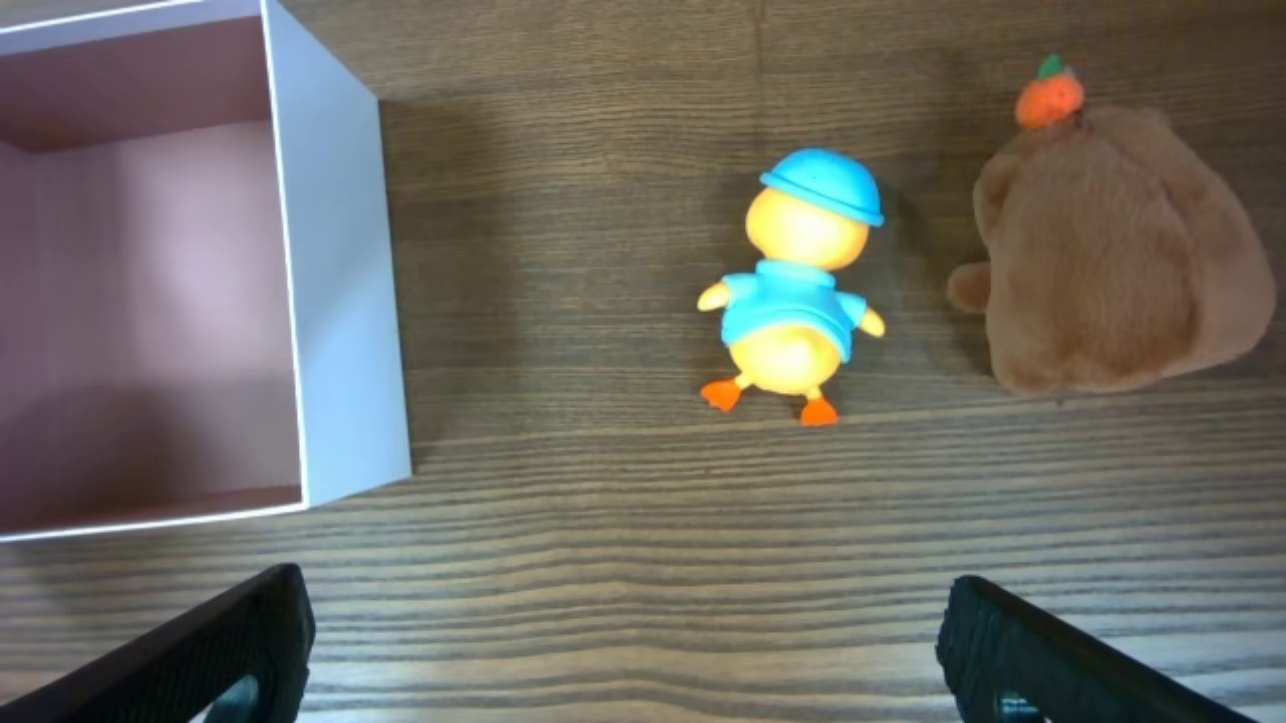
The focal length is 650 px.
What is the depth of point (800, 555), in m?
0.301
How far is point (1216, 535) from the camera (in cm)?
29.0
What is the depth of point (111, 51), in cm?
26.0
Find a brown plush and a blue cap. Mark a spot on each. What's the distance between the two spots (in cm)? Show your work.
Brown plush: pixel (1122, 290), depth ≈ 22.4 cm
Blue cap: pixel (814, 173), depth ≈ 26.1 cm
Gap in the image plane ≈ 10.9 cm
Depth gap = 26.1 − 22.4 = 3.7 cm
Straight-line distance = √(gap in the image plane² + depth gap²) = √(10.9² + 3.7²) = 11.5 cm
